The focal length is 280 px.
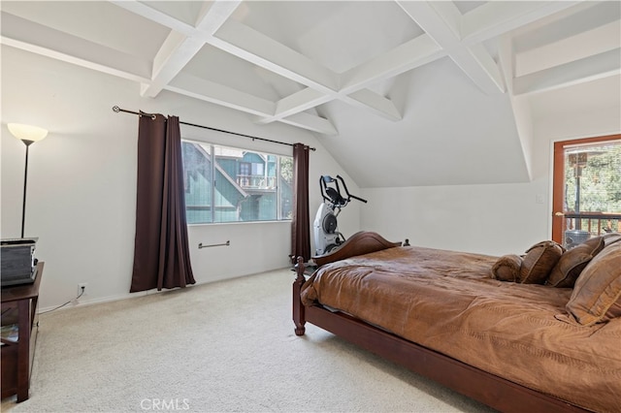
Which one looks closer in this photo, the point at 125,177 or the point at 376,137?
the point at 125,177

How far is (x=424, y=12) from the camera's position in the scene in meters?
1.83

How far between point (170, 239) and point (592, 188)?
5.27m

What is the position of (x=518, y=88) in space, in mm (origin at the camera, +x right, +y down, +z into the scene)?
(2284, -1293, 3121)

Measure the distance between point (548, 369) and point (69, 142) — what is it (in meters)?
4.06

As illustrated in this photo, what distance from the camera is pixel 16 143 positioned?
8.64 ft

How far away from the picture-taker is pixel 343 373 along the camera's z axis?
5.96 ft

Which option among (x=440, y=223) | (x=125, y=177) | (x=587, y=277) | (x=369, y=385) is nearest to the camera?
(x=587, y=277)

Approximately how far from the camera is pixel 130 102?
3246 millimetres

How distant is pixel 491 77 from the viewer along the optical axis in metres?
2.67

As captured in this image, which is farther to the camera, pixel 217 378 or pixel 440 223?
pixel 440 223

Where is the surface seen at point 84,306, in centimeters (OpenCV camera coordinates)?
(-233, 104, 294)

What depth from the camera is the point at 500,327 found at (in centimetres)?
132

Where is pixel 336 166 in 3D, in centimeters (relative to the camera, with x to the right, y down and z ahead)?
(51, -80, 564)

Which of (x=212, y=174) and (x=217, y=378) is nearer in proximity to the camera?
(x=217, y=378)

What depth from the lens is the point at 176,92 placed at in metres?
3.43

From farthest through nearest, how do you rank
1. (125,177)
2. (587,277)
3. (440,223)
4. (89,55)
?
(440,223)
(125,177)
(89,55)
(587,277)

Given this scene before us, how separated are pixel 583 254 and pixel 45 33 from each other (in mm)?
4162

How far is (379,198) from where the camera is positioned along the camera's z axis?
572cm

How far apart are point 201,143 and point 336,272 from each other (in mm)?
2720

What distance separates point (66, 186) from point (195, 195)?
1.33m

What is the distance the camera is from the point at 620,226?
3385mm

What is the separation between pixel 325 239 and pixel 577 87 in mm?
3692
